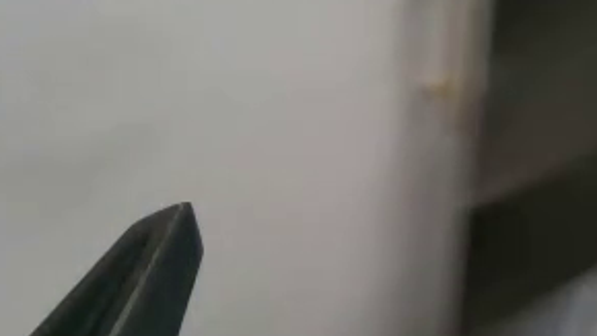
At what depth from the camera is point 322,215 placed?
1.822 feet

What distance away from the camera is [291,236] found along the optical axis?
0.553 meters

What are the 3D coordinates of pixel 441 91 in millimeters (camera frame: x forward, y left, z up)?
(534, -115, 60)

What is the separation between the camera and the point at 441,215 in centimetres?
65.8

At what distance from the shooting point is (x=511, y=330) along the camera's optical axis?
38.13 inches

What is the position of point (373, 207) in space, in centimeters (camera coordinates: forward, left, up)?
(58.8, -6.8, -3.5)

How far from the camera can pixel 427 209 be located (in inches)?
25.11

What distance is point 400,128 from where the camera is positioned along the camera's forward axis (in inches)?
21.10

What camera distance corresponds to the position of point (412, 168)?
582 millimetres

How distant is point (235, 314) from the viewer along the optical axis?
592mm

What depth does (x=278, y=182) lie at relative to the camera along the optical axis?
1.649 feet
